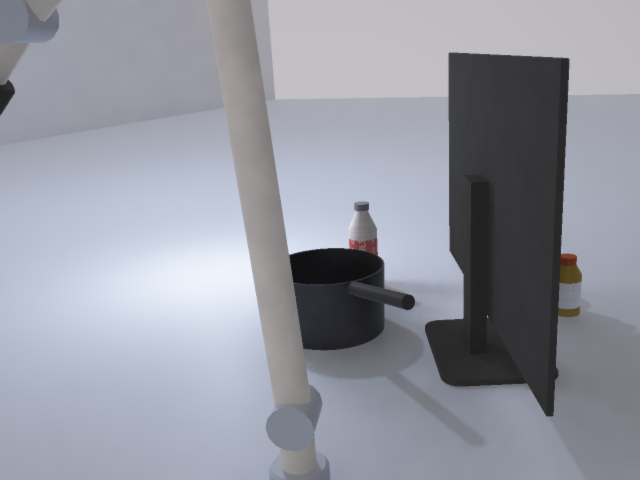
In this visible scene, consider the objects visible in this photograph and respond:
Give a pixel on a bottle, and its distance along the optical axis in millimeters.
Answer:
(569, 286), 1135 millimeters

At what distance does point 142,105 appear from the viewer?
204.36 inches

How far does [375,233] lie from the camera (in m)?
1.318

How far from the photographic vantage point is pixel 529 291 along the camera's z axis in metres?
0.768

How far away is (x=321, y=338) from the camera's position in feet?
3.531

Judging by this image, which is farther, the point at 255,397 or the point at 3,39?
the point at 255,397

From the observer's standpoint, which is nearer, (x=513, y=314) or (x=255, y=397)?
(x=513, y=314)

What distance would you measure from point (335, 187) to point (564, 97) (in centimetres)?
170.5

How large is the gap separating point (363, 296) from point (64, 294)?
744mm

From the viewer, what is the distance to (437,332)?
1.099m

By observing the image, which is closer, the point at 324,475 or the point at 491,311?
the point at 324,475

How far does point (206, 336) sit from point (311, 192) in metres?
1.168

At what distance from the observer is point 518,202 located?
2.606 feet

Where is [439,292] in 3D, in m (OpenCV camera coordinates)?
(0.236, 0.104, 1.299)

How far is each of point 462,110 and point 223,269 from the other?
2.234 ft

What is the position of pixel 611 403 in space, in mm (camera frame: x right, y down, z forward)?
(389, 218, 877)

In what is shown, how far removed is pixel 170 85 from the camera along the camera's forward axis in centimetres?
542.4

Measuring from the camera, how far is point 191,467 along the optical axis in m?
0.796
